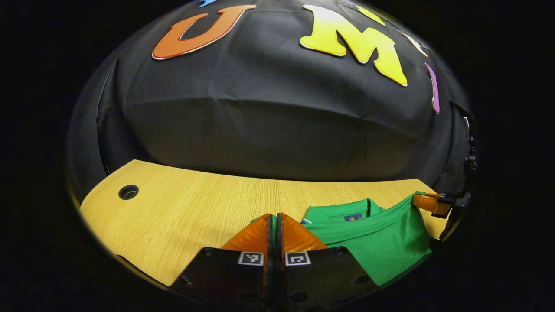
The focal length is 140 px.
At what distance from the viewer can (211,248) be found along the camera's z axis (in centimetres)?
6.3

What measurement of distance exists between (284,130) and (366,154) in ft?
0.693

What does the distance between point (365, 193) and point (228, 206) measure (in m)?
0.283

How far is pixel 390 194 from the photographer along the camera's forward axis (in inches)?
9.79

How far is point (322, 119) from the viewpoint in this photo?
245 millimetres

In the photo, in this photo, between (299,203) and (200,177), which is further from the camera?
(200,177)

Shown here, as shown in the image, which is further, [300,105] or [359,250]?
[300,105]

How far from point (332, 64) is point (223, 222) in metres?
0.362

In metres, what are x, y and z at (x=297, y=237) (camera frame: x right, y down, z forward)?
(0.016, 0.072, 0.094)

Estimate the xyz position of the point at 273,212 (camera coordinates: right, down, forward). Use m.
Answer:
(-0.004, 0.090, 0.191)

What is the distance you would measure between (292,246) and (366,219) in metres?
0.170

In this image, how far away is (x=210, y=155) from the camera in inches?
10.51

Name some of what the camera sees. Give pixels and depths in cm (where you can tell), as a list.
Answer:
- shirt (381, 242)
- wooden counter (195, 204): 17.3 cm
- collar (347, 213): 20.2 cm

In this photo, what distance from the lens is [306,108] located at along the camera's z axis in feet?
0.774

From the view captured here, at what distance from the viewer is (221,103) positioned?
22.4 centimetres

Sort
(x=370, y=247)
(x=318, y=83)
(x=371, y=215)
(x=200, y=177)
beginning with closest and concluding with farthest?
(x=370, y=247), (x=371, y=215), (x=318, y=83), (x=200, y=177)

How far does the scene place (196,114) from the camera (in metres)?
0.226

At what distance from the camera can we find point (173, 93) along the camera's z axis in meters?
0.196
